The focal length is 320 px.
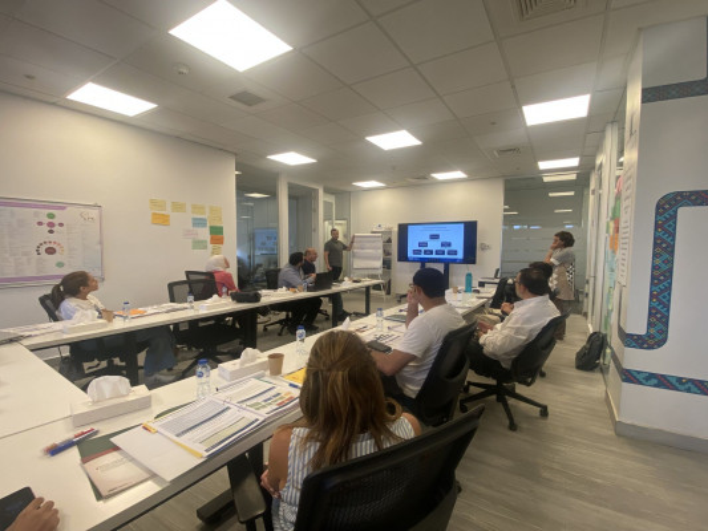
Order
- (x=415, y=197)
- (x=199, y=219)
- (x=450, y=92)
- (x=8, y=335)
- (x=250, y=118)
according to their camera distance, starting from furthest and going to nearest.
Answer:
(x=415, y=197) > (x=199, y=219) > (x=250, y=118) > (x=450, y=92) > (x=8, y=335)

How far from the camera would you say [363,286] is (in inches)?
215

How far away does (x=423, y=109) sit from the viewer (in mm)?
3458

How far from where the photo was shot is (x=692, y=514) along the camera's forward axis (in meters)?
1.57

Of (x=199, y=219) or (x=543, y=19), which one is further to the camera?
(x=199, y=219)

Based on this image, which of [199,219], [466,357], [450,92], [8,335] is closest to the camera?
[466,357]

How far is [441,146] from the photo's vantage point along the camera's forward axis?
4740 mm

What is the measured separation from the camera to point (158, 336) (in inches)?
119

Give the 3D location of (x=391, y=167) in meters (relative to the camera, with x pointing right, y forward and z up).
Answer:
(0.74, 6.08, 1.88)

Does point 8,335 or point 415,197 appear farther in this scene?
point 415,197

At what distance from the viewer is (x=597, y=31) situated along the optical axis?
2149 mm

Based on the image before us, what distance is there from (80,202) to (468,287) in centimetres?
497

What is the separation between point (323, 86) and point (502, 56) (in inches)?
61.5

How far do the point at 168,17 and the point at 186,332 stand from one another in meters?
2.60

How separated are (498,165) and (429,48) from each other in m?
3.99

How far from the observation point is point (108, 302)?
4.14 m

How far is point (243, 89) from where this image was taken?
311cm

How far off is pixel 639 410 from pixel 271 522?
2.59m

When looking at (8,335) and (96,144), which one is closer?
(8,335)

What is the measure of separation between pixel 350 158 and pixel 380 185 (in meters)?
2.59

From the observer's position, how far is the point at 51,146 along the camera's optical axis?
363cm

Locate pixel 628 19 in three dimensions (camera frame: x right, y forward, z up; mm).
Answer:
(1834, 2032, 1638)

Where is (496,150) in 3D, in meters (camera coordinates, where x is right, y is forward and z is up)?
(2.25, 4.89, 1.81)
